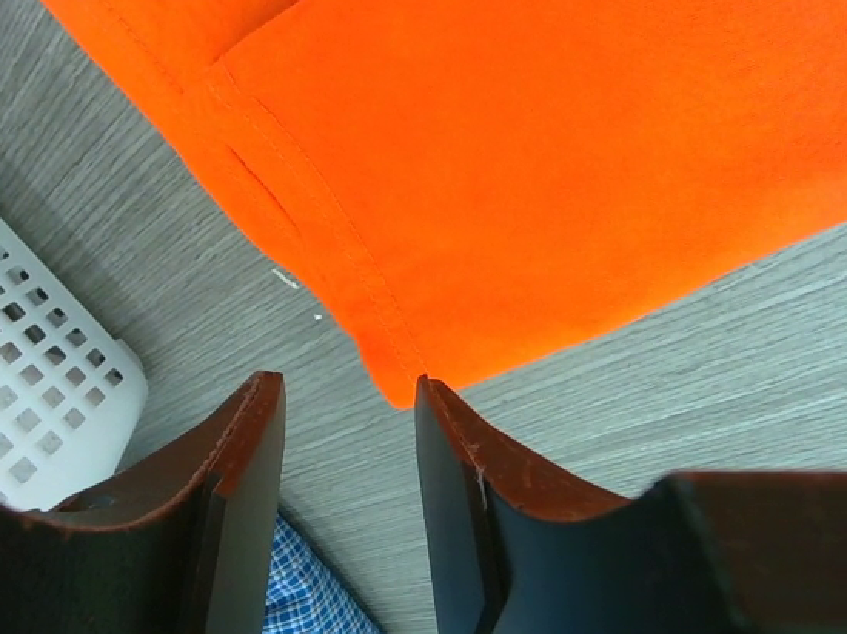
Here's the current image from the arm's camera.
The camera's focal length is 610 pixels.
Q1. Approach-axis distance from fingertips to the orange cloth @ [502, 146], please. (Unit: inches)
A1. 2.1 inches

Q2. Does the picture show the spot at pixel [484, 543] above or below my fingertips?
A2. below

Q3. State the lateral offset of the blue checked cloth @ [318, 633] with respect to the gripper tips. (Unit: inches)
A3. 0.6 inches to the left

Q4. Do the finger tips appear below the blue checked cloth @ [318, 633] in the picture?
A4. no

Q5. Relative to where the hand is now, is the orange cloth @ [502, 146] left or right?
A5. right

